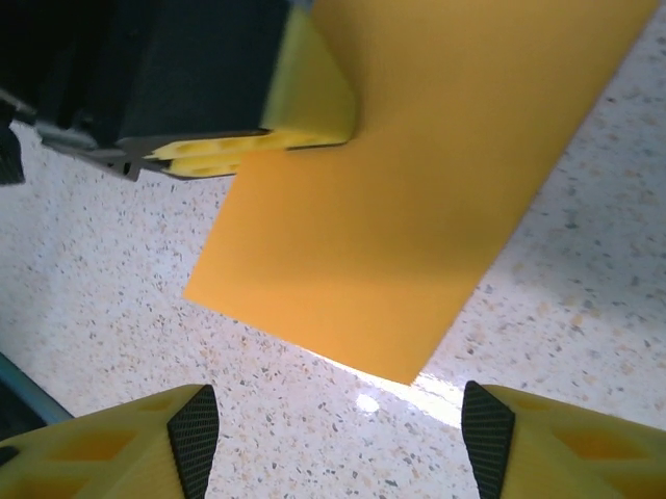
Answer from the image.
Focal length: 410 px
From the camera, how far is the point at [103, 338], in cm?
27.3
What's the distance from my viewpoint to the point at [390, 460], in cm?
17.9
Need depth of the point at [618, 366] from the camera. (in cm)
13.7
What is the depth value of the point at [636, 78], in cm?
13.0
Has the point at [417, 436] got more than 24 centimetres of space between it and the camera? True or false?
false
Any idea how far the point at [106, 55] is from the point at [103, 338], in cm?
22.3
